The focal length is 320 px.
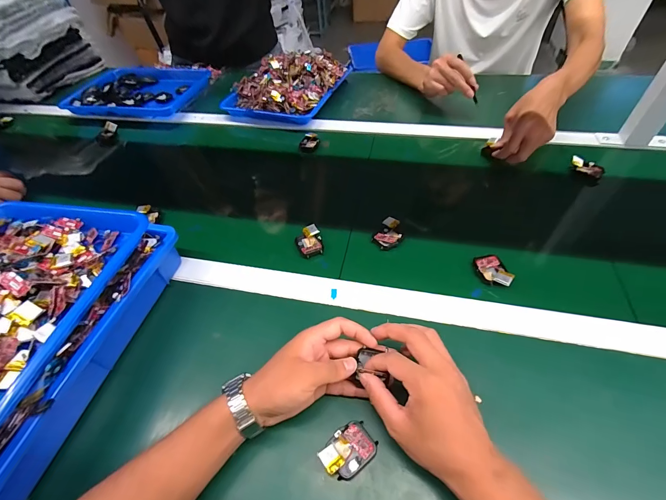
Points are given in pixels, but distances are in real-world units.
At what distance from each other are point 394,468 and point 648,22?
9.163 feet

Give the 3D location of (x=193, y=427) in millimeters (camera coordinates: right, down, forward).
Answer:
(-125, 159, 286)

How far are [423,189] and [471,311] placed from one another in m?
0.793

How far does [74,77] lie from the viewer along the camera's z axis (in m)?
0.954

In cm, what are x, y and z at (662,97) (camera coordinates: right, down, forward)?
(54.6, -25.2, 52.8)

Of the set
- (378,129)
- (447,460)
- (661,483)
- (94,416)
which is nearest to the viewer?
(447,460)

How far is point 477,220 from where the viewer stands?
1053 mm

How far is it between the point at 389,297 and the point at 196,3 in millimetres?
925

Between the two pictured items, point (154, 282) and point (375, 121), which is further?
point (375, 121)

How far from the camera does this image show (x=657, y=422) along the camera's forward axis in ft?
1.007

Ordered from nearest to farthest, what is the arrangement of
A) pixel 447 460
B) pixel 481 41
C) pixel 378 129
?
pixel 447 460 < pixel 378 129 < pixel 481 41

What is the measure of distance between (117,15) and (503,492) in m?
2.499

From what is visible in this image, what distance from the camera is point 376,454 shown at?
0.315m

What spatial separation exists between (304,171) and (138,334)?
0.901 metres

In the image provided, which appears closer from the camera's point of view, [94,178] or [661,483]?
[661,483]

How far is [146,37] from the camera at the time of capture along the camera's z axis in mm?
1928

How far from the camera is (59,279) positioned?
1.128 ft

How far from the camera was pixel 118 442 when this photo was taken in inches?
14.67

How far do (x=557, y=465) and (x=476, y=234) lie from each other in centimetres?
84.4

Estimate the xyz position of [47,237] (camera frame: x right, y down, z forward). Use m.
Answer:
(-0.350, -0.015, 0.391)

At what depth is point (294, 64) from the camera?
75.2 cm

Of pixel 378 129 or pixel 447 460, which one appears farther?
pixel 378 129

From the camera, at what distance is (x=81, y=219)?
16.47 inches
